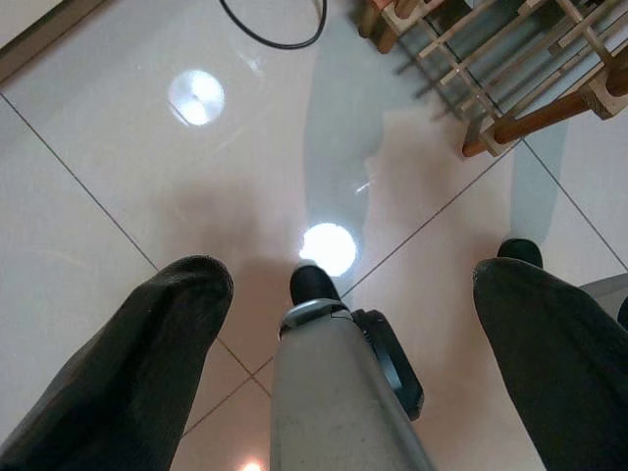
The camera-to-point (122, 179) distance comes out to 62.9 centimeters.
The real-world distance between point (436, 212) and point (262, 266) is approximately 29.9 centimeters.
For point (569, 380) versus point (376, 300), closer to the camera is point (569, 380).
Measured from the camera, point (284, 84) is 63.2 centimeters away.
